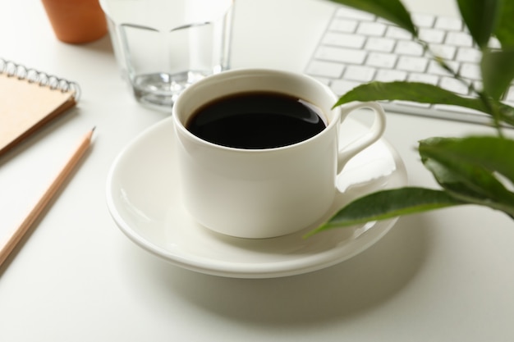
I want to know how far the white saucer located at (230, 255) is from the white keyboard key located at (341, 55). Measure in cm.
Approximately 22.7 cm.
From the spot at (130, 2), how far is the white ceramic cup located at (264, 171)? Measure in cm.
Approximately 19.7 cm.
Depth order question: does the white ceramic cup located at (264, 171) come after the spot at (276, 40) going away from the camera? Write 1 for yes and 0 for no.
0
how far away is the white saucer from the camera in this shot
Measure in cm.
Approximately 49.3 cm.
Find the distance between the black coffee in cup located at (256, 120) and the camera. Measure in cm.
Approximately 52.5 cm.
